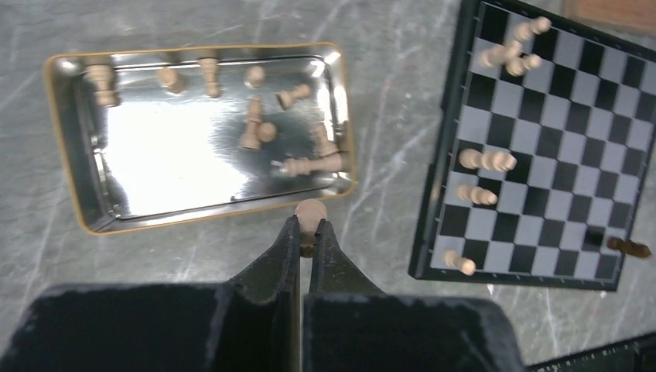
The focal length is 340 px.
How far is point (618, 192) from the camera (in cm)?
38.2
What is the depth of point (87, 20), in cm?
24.1
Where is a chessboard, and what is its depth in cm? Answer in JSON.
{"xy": [565, 115], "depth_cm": 34.7}
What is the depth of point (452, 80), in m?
0.312
